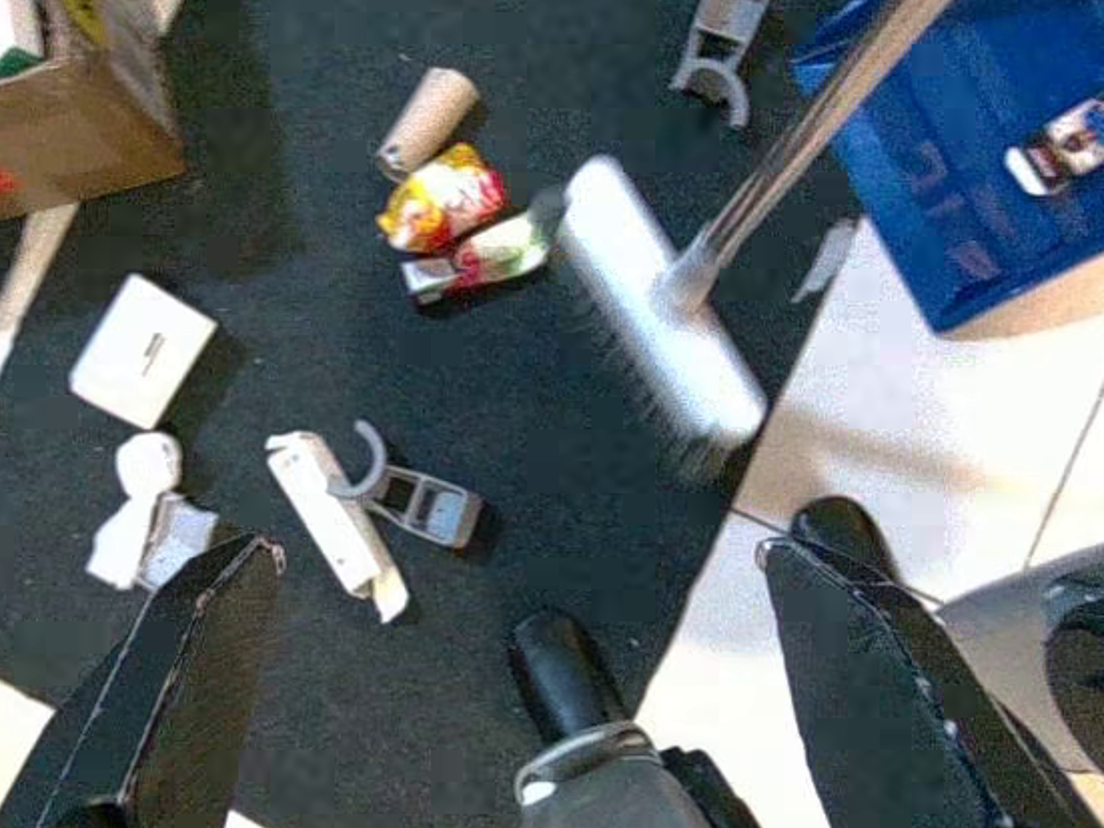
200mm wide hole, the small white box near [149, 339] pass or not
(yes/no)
yes
